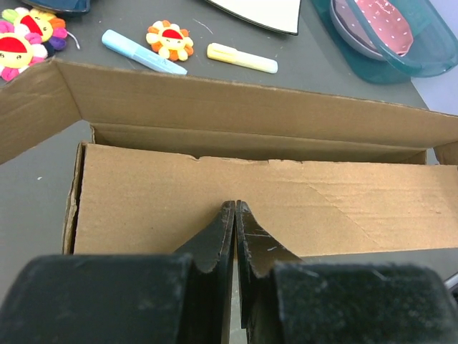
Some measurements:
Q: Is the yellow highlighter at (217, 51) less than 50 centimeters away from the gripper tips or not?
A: yep
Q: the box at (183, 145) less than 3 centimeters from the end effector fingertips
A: nope
